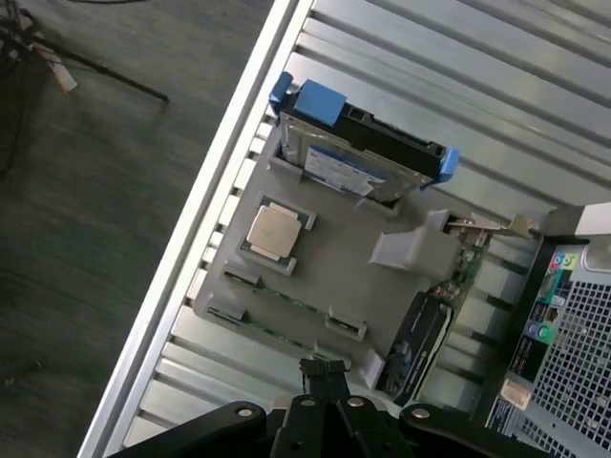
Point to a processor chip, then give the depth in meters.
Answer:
(278,232), 0.356 meters

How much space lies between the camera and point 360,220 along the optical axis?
373mm

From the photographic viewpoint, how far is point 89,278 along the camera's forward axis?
118.8 centimetres

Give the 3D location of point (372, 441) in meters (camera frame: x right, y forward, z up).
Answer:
(0.016, 0.085, -0.047)

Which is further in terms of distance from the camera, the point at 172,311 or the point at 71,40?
the point at 71,40

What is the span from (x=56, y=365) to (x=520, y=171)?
136.8cm

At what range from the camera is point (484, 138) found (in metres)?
0.387

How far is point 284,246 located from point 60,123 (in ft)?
3.983

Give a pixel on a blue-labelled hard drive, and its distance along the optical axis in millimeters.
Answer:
(358, 162), 252 millimeters

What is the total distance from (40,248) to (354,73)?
4.016 feet

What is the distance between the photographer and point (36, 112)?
3.979 ft

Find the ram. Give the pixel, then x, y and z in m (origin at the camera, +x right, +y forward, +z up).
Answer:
(291, 301), at (-0.012, 0.359, -0.065)

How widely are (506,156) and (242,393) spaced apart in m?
0.362

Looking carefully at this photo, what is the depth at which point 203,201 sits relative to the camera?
380 mm

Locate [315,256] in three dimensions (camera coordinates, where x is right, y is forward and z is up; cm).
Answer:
(1.1, 36.9, -2.2)

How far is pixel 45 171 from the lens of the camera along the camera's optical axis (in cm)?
120.3

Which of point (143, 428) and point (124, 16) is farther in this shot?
point (124, 16)

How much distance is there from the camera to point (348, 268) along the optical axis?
0.370 metres

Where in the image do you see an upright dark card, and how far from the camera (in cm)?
(420, 334), 30.6 cm

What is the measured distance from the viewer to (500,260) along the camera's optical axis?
38.4cm

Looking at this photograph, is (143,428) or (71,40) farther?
(71,40)
